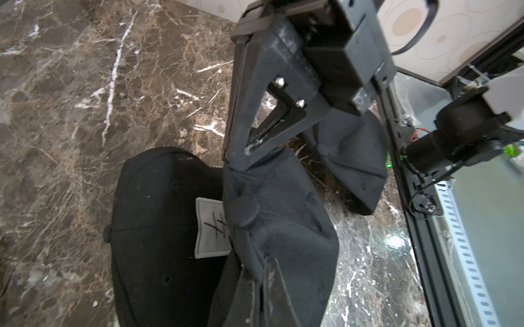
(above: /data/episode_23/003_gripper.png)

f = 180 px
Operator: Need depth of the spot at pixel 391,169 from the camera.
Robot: 36.3 cm.
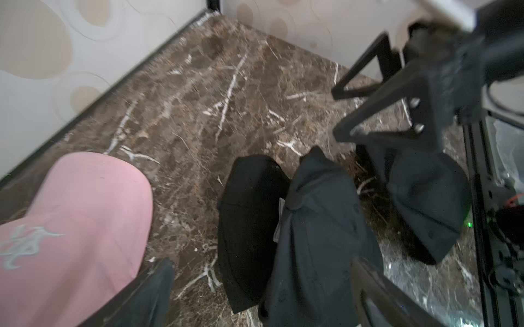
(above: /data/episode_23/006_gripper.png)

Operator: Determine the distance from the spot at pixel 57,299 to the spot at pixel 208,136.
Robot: 25.4 cm.
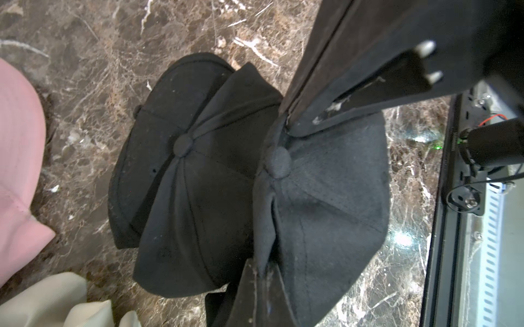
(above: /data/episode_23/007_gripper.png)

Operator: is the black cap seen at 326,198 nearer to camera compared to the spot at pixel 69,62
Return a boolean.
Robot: True
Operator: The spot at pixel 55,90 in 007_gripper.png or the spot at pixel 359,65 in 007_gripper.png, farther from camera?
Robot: The spot at pixel 55,90 in 007_gripper.png.
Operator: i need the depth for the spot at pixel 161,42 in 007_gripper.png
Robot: 23.3 cm.
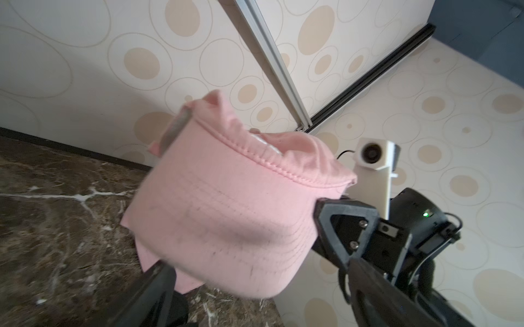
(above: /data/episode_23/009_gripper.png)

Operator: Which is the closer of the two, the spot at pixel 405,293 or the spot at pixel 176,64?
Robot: The spot at pixel 405,293.
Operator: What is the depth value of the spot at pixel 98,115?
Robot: 37.8 cm.
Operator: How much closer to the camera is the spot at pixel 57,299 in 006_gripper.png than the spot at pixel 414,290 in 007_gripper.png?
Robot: 9.5 cm.
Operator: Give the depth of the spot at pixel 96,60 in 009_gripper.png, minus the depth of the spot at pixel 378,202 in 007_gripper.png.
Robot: 21.1 cm.
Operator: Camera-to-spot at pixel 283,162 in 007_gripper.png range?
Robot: 8.7 cm.
